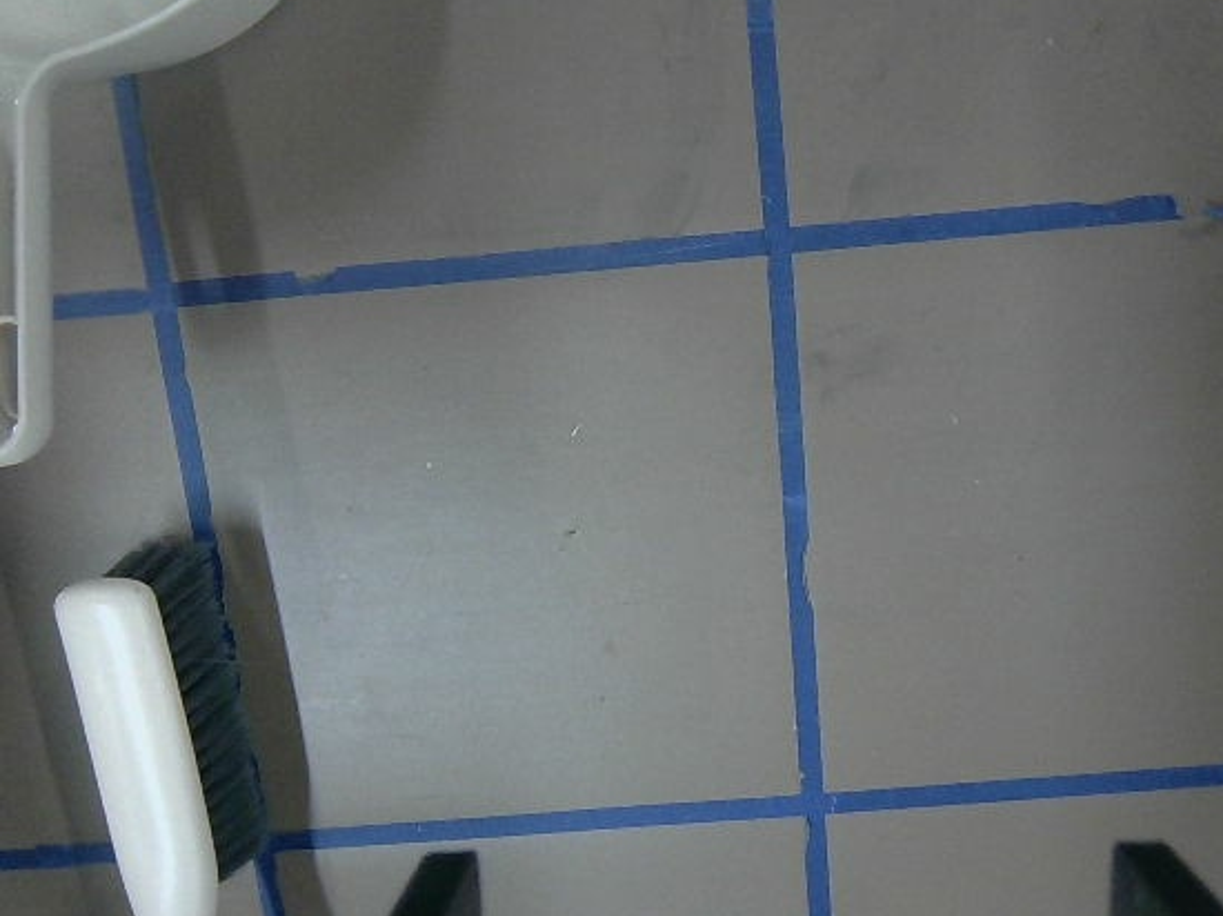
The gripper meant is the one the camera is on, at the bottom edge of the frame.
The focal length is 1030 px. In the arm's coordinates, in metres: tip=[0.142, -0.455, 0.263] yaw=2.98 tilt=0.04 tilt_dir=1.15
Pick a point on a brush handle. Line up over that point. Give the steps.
Brush handle: pixel (112, 625)
Going straight down, the gripper lands at: (755, 550)
Offset right in the picture ≈ -0.236 m
Offset up in the picture ≈ -0.011 m
Picture right, in the arm's axes = (cos(yaw), sin(yaw)) = (cos(2.98), sin(2.98)) = (-0.987, 0.161)
Picture up, in the arm's axes = (-sin(yaw), cos(yaw)) = (-0.161, -0.987)
Move = offset right × picture right + offset up × picture up = -0.236 × (-0.987, 0.161) + (-0.011) × (-0.161, -0.987) = (0.235, -0.027) m
Target = tip + move = (0.142, -0.455) + (0.235, -0.027) = (0.377, -0.482) m
Length of the move = √(0.235² + (-0.027)²) = 0.237 m
Lined up before the move (within 0.02 m)? 0.237 ≥ 0.02, so no
